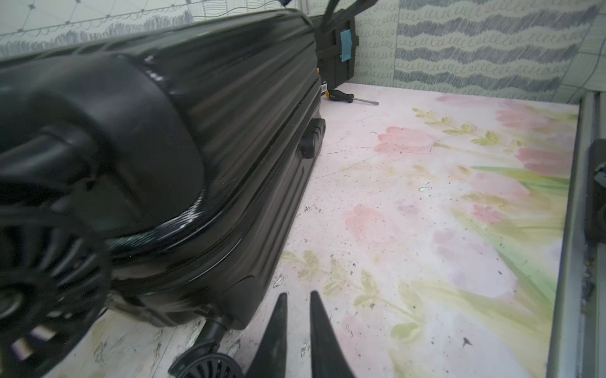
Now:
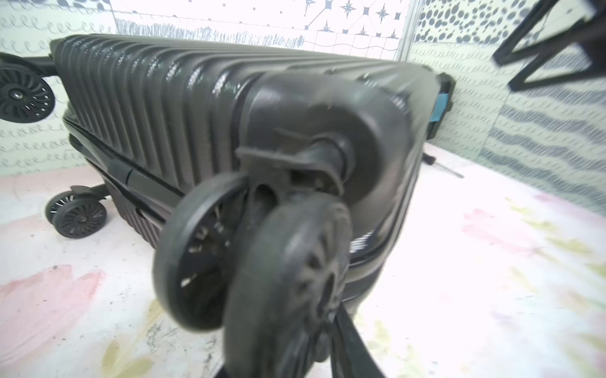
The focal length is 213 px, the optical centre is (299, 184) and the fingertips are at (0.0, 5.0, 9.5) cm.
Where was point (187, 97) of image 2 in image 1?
out of view
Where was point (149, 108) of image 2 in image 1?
out of view
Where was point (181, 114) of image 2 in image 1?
out of view
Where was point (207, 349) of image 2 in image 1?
[156, 340]
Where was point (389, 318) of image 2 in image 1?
[317, 246]
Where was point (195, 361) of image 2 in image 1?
[145, 354]
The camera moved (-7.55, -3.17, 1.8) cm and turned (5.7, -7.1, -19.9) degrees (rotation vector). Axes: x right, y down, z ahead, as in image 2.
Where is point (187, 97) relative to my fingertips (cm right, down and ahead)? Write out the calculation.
In image 1: out of view, so can't triangulate
Depth by eye: about 12.2 cm
Right of the camera: about -6.4 cm
Down from the camera: about -4.7 cm
From the fingertips = (right, down, depth) - fingertips = (-6.4, -4.7, 12.2) - (0.0, 5.0, 9.5) = (-6.4, -9.7, 2.7) cm
Between the fingers? no
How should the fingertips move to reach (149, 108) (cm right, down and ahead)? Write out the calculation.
In image 1: out of view, so can't triangulate
Depth by eye: about 15.0 cm
Right of the camera: about -10.6 cm
Down from the camera: about -5.0 cm
From the fingertips = (right, down, depth) - fingertips = (-10.6, -5.0, 15.0) - (0.0, 5.0, 9.5) = (-10.6, -10.0, 5.5) cm
Between the fingers? no
